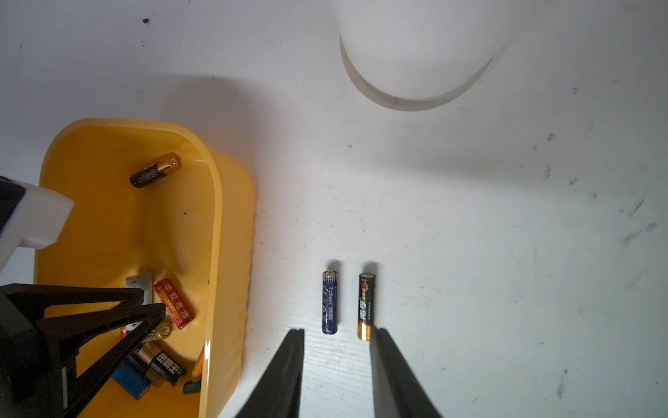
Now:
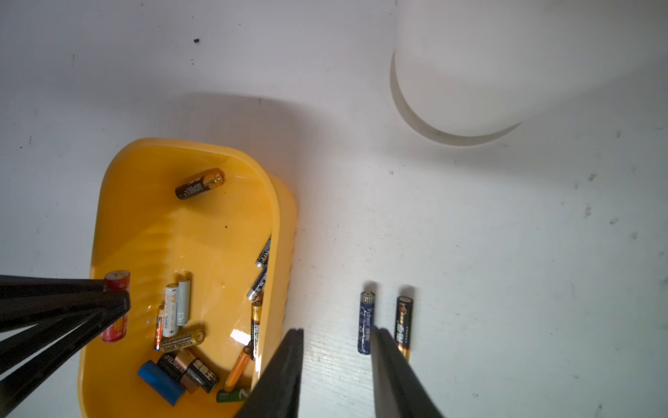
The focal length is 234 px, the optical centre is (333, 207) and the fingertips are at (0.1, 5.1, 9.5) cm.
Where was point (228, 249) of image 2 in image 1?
[188, 236]
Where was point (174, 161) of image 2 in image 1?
[123, 145]
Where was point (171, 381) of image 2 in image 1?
[135, 374]
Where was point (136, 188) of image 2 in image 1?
[84, 176]
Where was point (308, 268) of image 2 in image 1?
[270, 251]
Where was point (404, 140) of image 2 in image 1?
[360, 111]
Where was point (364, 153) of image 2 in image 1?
[320, 128]
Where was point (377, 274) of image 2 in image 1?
[340, 252]
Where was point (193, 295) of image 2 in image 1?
[156, 286]
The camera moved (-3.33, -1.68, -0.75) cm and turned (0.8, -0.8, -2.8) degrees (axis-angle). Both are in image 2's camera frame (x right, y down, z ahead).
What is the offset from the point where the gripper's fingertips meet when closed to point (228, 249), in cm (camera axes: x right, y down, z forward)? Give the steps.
In image 1: (188, 236)
Lens distortion: small
Corrected for the turn = (188, 236) rotated by (-0.8, 0.8, 2.8) degrees = (191, 232)
Disparity in x = 191 - 228 = -37 px
Pixels from centre = 191 - 333 = -142 px
Depth = (focal length * move right - pixels from centre * move ahead) / disparity = (234 * (-3.33) - (-142) * (-0.75)) / (-37) = (-779.22 - 106.5) / (-37) = -885.72 / (-37) = 23.9 cm
Right of the camera: about -10.7 cm
Down from the camera: about 4.0 cm
From the fingertips = (right, down, depth) - fingertips = (-10.7, 4.0, 23.9) - (0.1, 5.1, 9.5) = (-10.8, -1.1, 14.4) cm
Would closing now pinch that exact spot? no
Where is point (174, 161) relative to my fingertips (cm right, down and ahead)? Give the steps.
In image 1: (123, 145)
Lens distortion: small
Corrected for the turn = (123, 145) rotated by (-0.8, 0.8, 2.8) degrees = (133, 139)
Disparity in x = 133 - 174 = -41 px
Pixels from centre = 133 - 333 = -200 px
Depth = (focal length * move right - pixels from centre * move ahead) / disparity = (234 * (-3.33) - (-200) * (-0.75)) / (-41) = (-779.22 - 150) / (-41) = -929.22 / (-41) = 22.7 cm
Right of the camera: about -15.4 cm
Down from the camera: about -4.2 cm
From the fingertips = (right, down, depth) - fingertips = (-15.4, -4.2, 22.7) - (0.1, 5.1, 9.5) = (-15.5, -9.3, 13.2) cm
Would closing now pinch that exact spot? no
